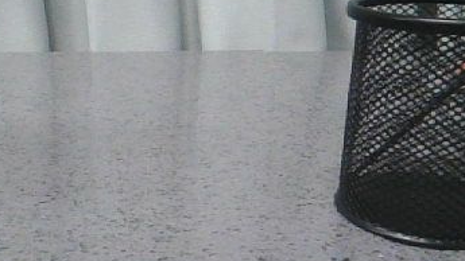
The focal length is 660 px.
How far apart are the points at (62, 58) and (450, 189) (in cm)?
52.6
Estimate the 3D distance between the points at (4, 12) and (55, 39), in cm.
7.2
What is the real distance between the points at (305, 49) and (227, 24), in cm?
8.3
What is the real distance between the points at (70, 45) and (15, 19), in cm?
7.4
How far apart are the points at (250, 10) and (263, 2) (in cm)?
1.6
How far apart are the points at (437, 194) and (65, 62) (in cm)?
52.2
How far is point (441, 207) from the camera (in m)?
0.280
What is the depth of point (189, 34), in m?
0.722
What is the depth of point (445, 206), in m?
0.280
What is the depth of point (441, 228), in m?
0.283
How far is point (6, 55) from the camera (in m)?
0.672
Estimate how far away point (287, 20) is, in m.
0.654
